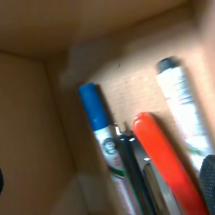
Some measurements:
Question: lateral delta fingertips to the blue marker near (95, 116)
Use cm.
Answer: Right 0.1cm.

